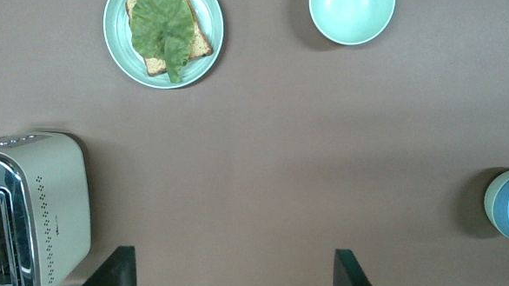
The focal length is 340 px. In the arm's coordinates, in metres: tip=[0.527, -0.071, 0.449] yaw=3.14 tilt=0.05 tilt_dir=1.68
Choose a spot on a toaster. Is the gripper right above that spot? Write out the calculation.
Toaster: at (32, 199)
Going straight down, the gripper lands at: (249, 139)
Error right in the image ≈ -0.297 m
Error up in the image ≈ -0.053 m
Image right, in the arm's axes = (cos(yaw), sin(yaw)) = (cos(3.14), sin(3.14)) = (-1.000, 0.002)
Image up, in the arm's axes = (-sin(yaw), cos(yaw)) = (-0.002, -1.000)
Move = error right · image right + error up · image up = -0.297 · (-1.000, 0.002) + (-0.053) · (-0.002, -1.000) = (0.297, 0.052) m
New position = tip + move = (0.527, -0.071) + (0.297, 0.052) = (0.824, -0.019) m
Distance to move = √(0.297² + 0.052²) = 0.302 m
Lined up (within 0.02 m)? 0.302 ≥ 0.02, so no
